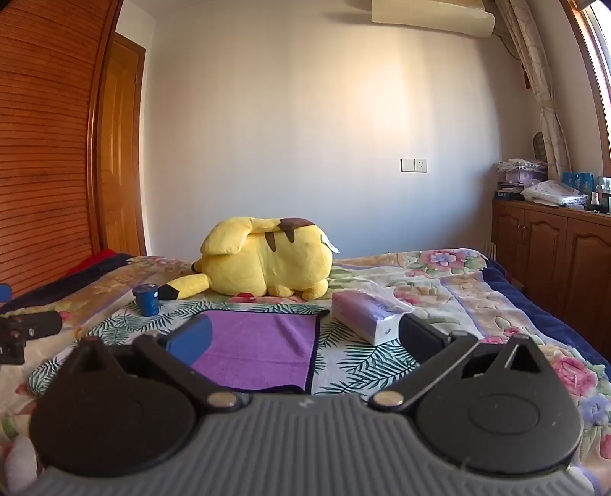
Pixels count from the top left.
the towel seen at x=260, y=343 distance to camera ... 0.48 m
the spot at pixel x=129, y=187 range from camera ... 1.66 m
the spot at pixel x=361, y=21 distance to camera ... 1.41 m
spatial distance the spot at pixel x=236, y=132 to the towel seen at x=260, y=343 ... 1.55 m
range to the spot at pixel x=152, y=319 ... 0.56 m
